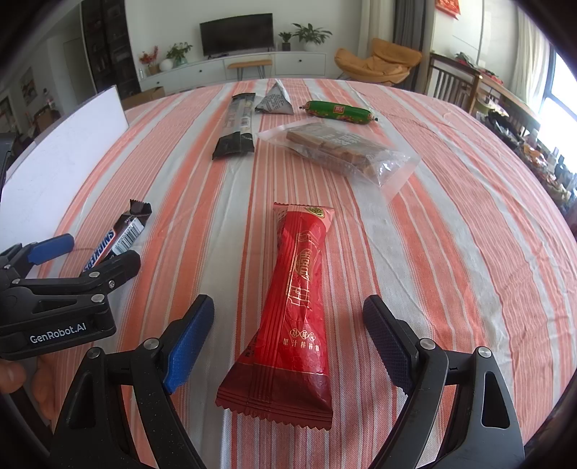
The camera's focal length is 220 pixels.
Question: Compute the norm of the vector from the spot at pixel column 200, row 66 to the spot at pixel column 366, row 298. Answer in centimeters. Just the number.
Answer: 302.6

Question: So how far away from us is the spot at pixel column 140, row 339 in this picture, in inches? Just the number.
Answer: 4.2

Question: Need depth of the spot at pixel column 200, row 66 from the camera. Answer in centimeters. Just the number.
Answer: 196.4

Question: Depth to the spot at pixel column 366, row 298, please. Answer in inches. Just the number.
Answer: 4.4

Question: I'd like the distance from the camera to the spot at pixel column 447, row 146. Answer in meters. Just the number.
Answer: 0.250

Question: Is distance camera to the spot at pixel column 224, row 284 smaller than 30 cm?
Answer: Yes.

